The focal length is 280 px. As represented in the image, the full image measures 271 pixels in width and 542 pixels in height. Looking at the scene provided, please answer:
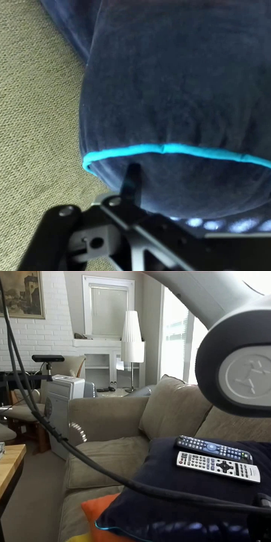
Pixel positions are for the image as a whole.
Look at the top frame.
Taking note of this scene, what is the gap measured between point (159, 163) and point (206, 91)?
0.047 m

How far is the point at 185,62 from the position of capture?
6.02 inches

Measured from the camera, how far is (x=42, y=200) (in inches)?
13.66

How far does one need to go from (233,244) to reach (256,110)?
0.268 ft

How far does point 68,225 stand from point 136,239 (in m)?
0.026

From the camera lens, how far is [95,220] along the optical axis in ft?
0.375

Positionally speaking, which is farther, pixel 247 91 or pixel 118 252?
pixel 247 91

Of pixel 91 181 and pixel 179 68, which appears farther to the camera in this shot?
pixel 91 181

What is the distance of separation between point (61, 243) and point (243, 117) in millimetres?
106

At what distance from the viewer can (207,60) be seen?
0.150 m

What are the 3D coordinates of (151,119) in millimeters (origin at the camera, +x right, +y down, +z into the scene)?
(9, -9, 150)

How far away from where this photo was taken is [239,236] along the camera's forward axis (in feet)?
0.306

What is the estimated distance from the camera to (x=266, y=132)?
5.66 inches

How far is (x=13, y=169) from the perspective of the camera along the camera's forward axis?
32.0 centimetres

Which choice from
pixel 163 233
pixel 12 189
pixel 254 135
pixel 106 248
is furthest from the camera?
pixel 12 189

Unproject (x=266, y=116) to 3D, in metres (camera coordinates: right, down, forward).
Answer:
(0.071, -0.011, 0.145)

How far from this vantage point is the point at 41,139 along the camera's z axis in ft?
1.123
